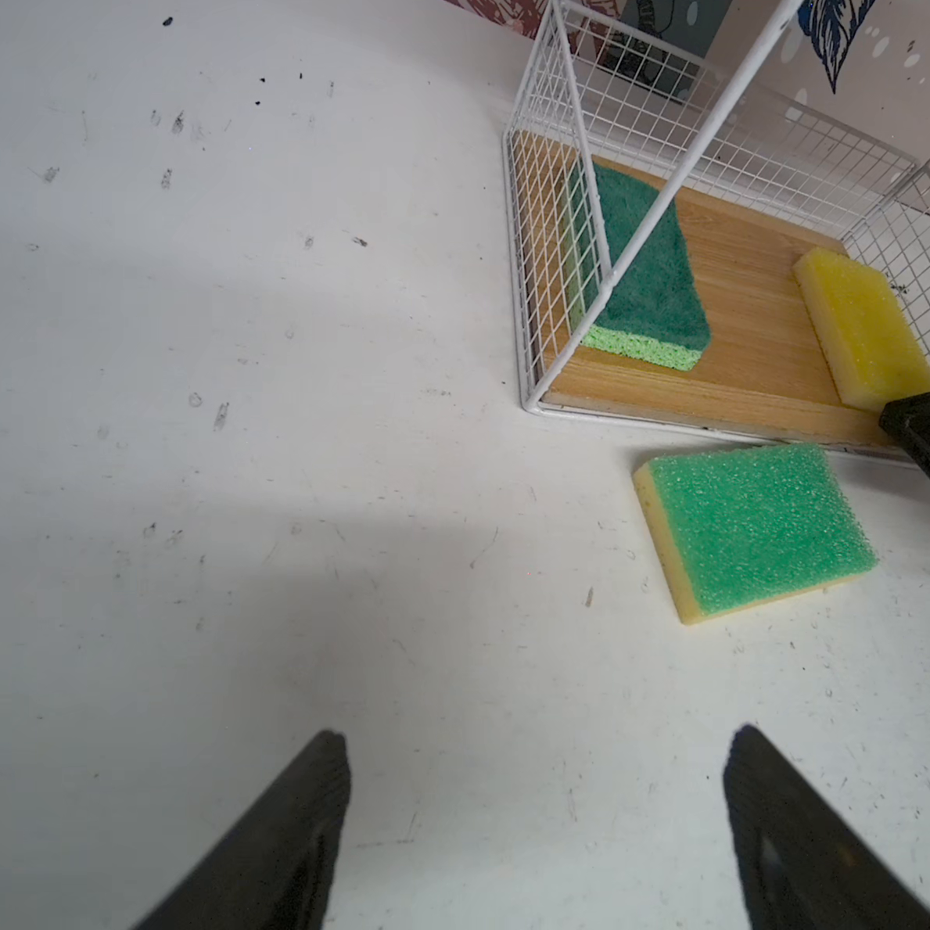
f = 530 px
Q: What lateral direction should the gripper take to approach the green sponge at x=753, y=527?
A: right
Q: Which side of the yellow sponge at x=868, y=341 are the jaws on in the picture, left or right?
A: left
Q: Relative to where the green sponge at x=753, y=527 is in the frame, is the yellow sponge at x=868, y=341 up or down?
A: up
